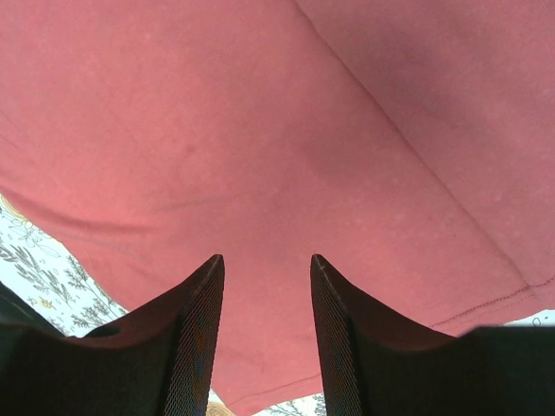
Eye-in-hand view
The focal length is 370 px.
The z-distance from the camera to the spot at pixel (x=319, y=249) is 23.7 centimeters.
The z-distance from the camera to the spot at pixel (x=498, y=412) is 3.2 centimeters.
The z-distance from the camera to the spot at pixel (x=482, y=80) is 17.4 centimeters.
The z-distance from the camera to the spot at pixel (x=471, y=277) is 21.9 centimeters.
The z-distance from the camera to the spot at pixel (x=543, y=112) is 17.3 centimeters.
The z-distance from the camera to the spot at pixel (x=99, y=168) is 25.2 centimeters.
